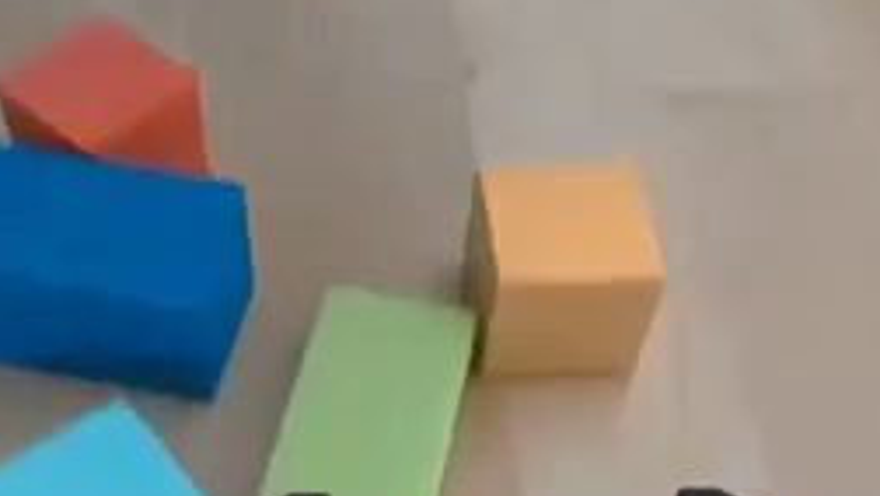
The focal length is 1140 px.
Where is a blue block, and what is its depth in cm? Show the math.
Position in the image: (64, 267)
Edge pixels: (44, 367), (81, 157)
Apparent size = sqrt((81 - 44)^2 + (367 - 157)^2) = 213 px
Actual size: about 3.9 cm
Depth = focal length * actual size / apparent size = 1140 * 3.9 / 213 = 20.9 cm
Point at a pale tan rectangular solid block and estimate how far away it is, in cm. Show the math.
Position in the image: (563, 253)
Edge pixels: (560, 164), (569, 373)
Apparent size = sqrt((569 - 560)^2 + (373 - 164)^2) = 209 px
Actual size: about 3.9 cm
Depth = focal length * actual size / apparent size = 1140 * 3.9 / 209 = 21.3 cm
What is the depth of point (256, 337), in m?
0.224
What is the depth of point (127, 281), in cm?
19.4
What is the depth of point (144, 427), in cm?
19.3
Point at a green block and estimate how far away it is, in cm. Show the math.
Position in the image: (368, 427)
Edge pixels: (276, 440), (443, 478)
Apparent size = sqrt((443 - 276)^2 + (478 - 440)^2) = 171 px
Actual size: about 2.9 cm
Depth = focal length * actual size / apparent size = 1140 * 2.9 / 171 = 19.3 cm
